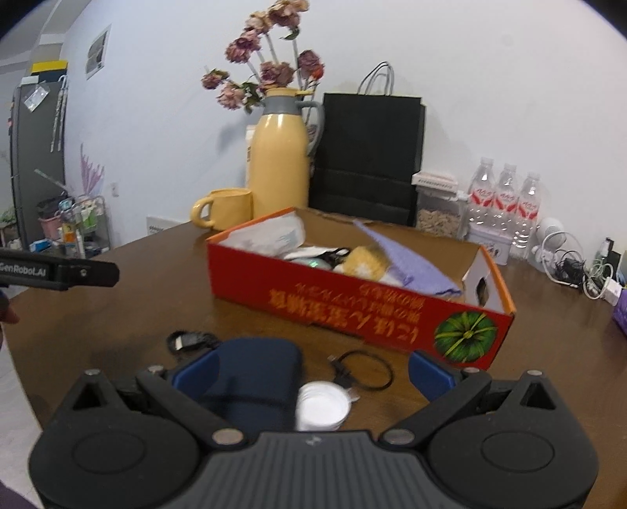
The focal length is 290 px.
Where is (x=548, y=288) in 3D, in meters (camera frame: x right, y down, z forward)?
(0.480, 0.012, 0.454)

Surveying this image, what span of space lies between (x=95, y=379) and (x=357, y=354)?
9.10 inches

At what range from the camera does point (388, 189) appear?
2.043 feet

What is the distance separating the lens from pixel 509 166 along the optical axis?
539 millimetres

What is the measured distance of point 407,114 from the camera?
0.536m

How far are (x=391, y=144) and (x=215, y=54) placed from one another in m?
0.794

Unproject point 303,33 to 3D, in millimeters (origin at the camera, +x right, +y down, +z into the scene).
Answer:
(-32, -751, 634)

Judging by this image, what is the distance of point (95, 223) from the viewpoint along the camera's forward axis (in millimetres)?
1367

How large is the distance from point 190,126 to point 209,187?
0.278m

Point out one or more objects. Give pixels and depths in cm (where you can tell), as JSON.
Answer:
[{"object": "dark blue pouch", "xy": [255, 376], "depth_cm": 18.5}, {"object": "black paper bag", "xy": [372, 157], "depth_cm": 61.7}, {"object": "clear plastic pack", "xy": [270, 239]}, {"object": "white round lid", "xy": [321, 407], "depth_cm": 19.0}, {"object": "purple cloth", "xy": [408, 262], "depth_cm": 31.8}, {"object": "tall yellow jug", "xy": [278, 165], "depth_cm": 57.5}]

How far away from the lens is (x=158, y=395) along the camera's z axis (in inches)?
2.72

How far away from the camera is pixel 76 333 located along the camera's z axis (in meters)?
0.246

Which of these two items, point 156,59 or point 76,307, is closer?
point 76,307

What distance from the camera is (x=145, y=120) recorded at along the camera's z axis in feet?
3.483

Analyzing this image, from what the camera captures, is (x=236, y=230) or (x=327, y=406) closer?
(x=327, y=406)

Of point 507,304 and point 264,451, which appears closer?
point 264,451

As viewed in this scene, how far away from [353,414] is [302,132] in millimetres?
564

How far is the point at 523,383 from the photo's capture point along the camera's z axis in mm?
72
